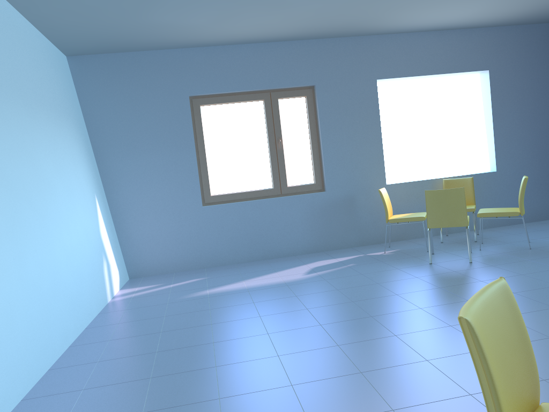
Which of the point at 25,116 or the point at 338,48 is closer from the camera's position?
the point at 25,116

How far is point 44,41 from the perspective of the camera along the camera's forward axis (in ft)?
14.2

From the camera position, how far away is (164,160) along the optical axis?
17.6 feet

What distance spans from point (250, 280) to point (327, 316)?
146 centimetres

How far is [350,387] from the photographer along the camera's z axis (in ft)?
7.28

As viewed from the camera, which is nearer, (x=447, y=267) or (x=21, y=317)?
(x=21, y=317)

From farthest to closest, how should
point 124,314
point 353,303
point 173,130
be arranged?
point 173,130
point 124,314
point 353,303

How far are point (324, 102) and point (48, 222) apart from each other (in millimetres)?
3487

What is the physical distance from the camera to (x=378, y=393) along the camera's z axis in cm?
214

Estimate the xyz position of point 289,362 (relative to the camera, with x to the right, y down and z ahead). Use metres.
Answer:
(0.08, 0.85, 2.58)

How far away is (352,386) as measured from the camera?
87.7 inches

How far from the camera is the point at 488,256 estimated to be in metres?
4.52

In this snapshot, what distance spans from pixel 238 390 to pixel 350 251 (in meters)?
3.40

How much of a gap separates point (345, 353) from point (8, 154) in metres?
2.24

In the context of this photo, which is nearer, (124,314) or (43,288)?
(43,288)

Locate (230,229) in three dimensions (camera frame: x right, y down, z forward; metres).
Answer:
(-0.51, 0.28, 5.52)

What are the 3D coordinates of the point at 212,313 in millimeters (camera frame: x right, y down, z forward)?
(-477, 828, 3662)

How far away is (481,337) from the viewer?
1.00 meters

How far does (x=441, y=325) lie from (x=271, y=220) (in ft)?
9.71

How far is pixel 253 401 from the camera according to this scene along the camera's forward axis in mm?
2189

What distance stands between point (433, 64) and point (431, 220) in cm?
233

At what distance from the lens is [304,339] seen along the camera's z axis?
2.89 metres

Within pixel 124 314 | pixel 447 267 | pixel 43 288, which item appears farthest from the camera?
pixel 447 267
